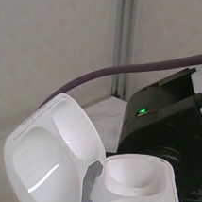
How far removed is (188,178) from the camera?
0.737 ft

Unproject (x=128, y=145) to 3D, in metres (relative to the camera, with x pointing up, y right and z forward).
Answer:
(-0.028, 0.017, 0.226)

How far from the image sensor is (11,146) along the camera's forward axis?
6.1 centimetres

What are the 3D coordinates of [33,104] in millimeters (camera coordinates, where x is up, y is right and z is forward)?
(-9, -142, 796)

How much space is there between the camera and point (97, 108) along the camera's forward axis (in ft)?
2.843

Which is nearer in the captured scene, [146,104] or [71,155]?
[71,155]

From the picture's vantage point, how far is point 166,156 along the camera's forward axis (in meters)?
0.212

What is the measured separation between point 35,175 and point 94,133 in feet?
0.134

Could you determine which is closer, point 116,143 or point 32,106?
point 116,143

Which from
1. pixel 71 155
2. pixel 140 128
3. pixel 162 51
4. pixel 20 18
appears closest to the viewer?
pixel 71 155

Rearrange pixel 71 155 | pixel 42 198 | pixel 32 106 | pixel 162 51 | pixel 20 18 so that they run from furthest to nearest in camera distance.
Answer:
1. pixel 162 51
2. pixel 32 106
3. pixel 20 18
4. pixel 71 155
5. pixel 42 198

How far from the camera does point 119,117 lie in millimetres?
832

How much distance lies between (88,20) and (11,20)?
202mm

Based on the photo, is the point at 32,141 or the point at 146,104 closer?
the point at 32,141

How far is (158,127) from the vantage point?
0.218 m

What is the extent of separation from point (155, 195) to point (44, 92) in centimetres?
74.2

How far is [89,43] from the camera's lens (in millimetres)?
862

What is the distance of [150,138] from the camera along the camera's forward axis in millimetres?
221

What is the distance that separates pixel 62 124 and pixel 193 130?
0.457ft

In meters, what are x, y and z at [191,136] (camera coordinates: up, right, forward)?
(-0.021, 0.054, 0.216)

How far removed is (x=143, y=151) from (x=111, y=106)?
0.664 m

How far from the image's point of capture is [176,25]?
0.839m

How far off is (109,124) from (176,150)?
58.2cm
